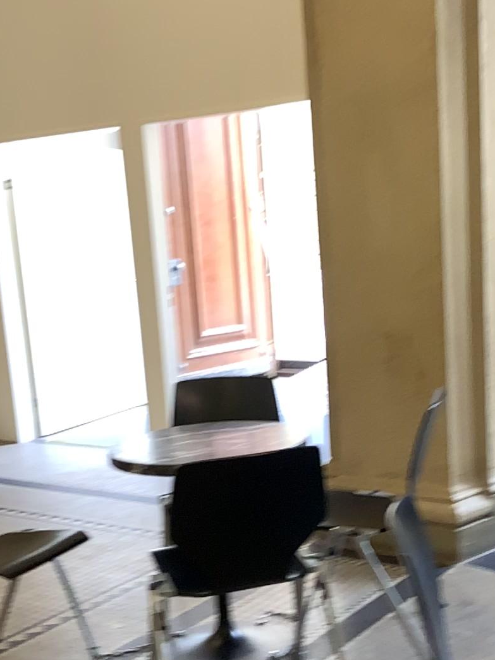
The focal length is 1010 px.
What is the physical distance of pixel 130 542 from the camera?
14.7 feet

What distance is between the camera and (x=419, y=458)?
4.11m

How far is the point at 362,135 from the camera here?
4.12 m

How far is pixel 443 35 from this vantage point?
3892 mm

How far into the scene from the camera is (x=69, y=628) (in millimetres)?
3566

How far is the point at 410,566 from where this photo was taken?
1.79m

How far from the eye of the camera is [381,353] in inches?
165
